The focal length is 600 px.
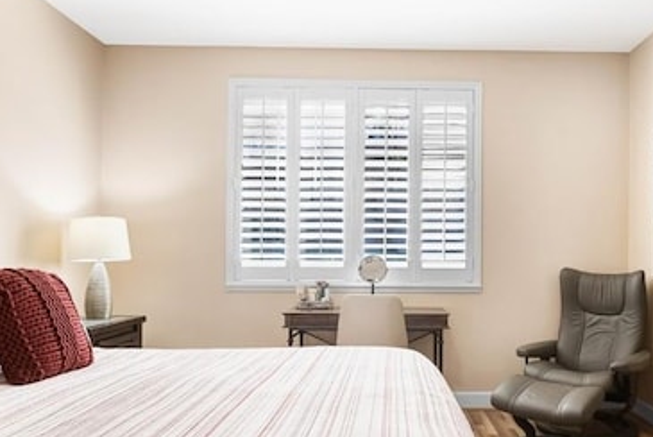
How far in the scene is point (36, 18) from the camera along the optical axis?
3.95m

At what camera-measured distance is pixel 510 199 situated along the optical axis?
4.44 metres

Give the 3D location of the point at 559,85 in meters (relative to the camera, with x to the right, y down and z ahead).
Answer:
(1.79, -1.02, 4.46)

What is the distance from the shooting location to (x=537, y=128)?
175 inches

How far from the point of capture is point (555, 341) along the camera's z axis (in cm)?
409

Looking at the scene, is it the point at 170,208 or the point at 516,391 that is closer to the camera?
the point at 516,391

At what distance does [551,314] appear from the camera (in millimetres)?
4364

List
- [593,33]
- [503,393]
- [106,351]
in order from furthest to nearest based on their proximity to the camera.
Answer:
[593,33] > [503,393] > [106,351]

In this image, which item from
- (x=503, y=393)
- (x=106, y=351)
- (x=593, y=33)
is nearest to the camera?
(x=106, y=351)

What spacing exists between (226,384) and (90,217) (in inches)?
105

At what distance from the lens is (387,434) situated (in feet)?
4.43

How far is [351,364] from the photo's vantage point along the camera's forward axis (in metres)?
2.27

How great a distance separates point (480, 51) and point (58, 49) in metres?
2.92

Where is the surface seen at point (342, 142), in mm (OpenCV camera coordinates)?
(137, -573, 4589)

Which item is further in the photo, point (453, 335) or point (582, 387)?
point (453, 335)

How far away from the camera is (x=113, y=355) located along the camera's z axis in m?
2.69

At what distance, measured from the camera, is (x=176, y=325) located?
464 cm

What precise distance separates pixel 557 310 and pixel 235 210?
8.44ft

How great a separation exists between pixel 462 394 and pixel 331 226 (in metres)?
1.61

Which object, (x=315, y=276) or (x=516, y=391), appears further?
(x=315, y=276)

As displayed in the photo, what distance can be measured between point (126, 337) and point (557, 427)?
8.56ft

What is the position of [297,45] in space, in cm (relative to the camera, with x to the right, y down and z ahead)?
(-19, -129, 460)

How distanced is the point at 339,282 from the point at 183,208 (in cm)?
130
